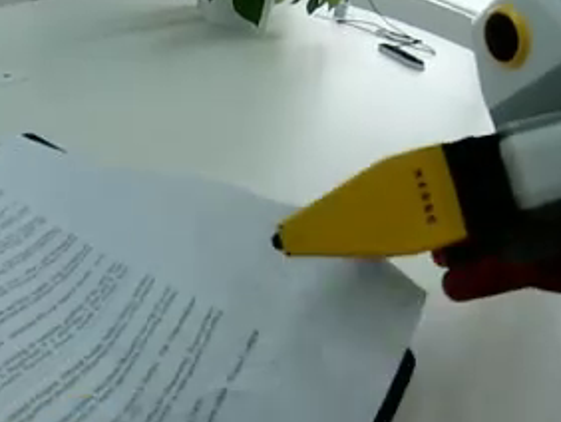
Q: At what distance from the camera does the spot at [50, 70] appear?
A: Close to 41.9 centimeters.
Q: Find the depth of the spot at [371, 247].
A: Looks like 11.8 centimeters.
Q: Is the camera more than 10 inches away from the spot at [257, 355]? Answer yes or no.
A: no
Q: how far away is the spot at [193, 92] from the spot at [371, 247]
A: My estimate is 34.4 centimeters.
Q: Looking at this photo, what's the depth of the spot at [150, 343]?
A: It's 15.9 centimeters away.
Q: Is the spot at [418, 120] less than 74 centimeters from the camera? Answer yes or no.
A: yes
